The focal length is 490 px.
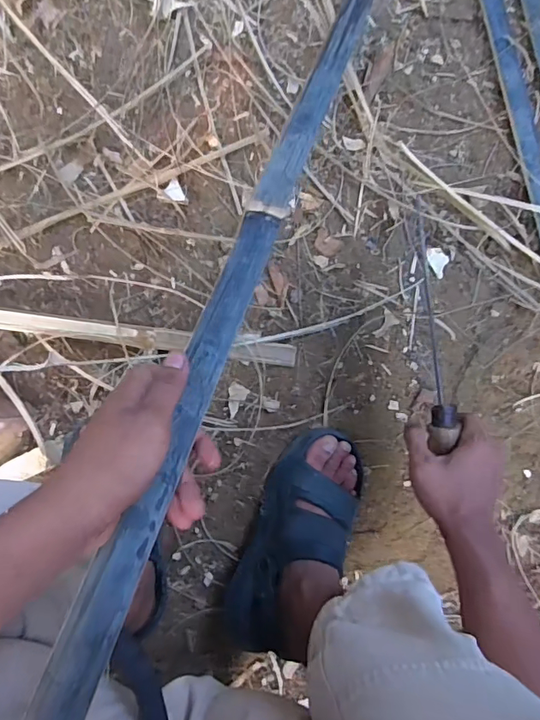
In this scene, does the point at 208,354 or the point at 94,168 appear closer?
the point at 208,354

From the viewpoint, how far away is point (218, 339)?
0.36 m

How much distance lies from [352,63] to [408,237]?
21.7cm

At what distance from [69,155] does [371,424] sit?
1.607 feet

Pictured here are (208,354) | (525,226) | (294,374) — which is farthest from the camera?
(525,226)

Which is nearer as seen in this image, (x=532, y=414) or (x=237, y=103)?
(x=237, y=103)

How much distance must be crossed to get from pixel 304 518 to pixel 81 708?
0.33 m

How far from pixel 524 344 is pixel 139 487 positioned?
591 millimetres

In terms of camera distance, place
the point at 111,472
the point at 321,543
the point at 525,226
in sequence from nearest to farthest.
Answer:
the point at 111,472
the point at 321,543
the point at 525,226

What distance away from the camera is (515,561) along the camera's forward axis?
27.03 inches

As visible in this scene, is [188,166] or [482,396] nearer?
[188,166]

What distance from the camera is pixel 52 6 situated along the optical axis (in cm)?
54.1

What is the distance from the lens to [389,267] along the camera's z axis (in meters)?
0.62

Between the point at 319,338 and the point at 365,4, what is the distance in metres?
0.38

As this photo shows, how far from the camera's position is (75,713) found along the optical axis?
10.31 inches

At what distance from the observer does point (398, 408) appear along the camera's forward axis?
0.64m

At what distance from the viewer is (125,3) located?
56.3 centimetres

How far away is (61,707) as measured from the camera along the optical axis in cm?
26.3

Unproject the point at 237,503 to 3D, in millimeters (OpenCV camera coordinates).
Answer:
(-42, 183, 617)

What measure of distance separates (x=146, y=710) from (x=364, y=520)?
355 millimetres

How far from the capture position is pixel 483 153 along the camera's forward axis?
0.64m

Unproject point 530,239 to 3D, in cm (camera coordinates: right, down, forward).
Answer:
(34.3, -15.9, 66.5)

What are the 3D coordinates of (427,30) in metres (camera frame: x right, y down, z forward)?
(0.193, -0.406, 0.618)
